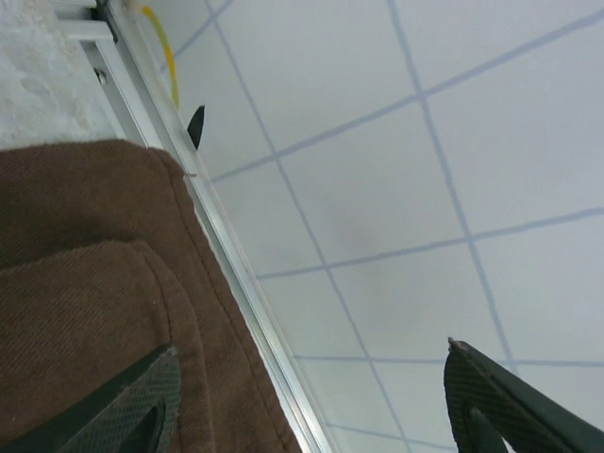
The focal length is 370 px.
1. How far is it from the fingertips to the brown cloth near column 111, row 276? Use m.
0.09 m.
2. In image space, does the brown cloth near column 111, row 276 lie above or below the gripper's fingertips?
Above.
